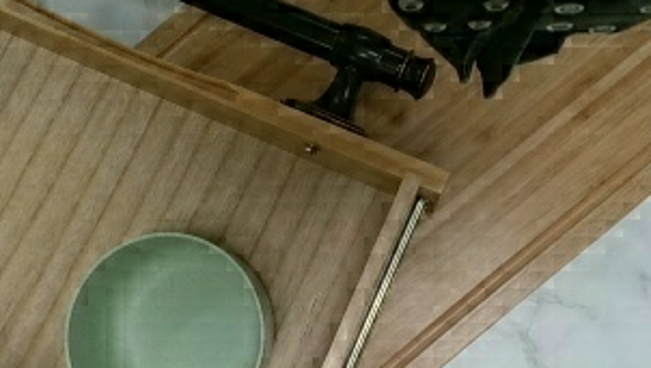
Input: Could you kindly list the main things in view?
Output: Drawer, green bowl, dark handle, metal rail, wooden surface, black studded object, marble-like surface
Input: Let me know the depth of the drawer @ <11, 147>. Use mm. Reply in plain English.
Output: 450 millimetres.
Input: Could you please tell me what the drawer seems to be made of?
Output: The drawer seems to be made of wood.
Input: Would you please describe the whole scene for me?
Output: An open wooden drawer with a dark handle on its front holds a round, pale green bowl. Beyond it is a brown wooden surface, with a black object with shiny round studs at the top. A pale, marble-like surface shows at the right.
